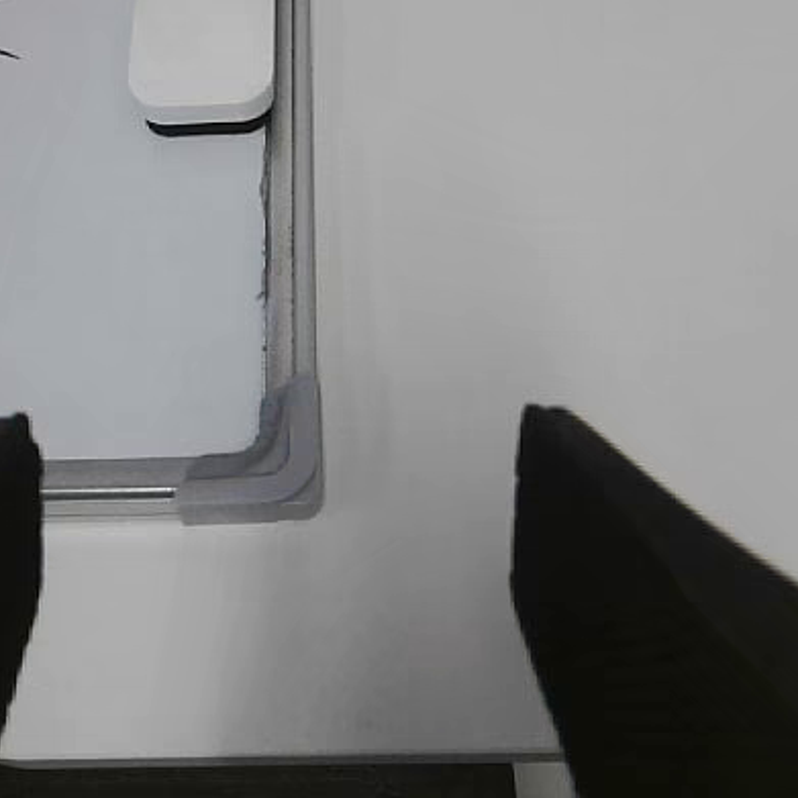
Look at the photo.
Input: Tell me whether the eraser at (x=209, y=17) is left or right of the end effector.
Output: Left.
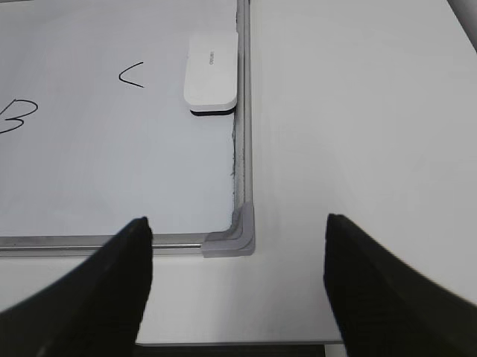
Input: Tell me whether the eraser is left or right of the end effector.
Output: Left.
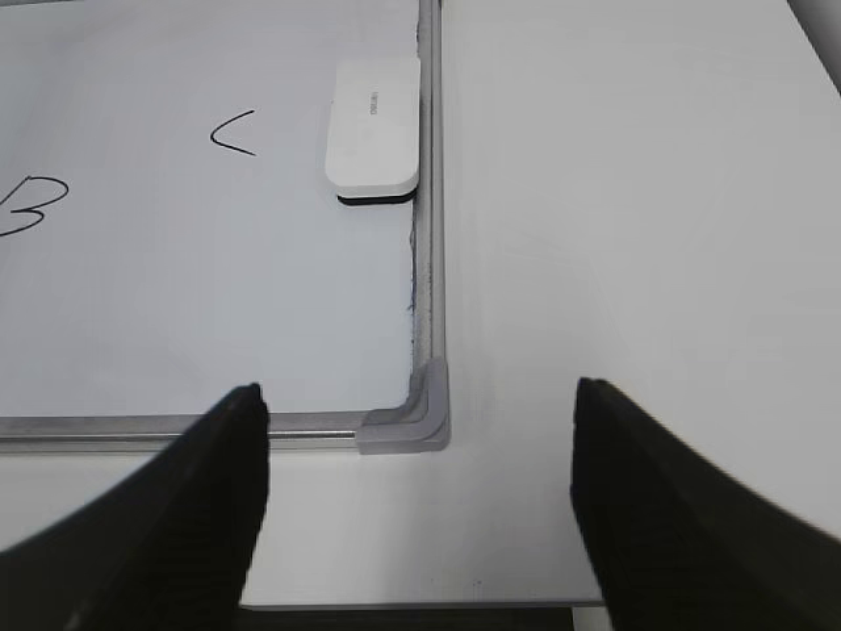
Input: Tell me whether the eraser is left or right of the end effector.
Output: Left.
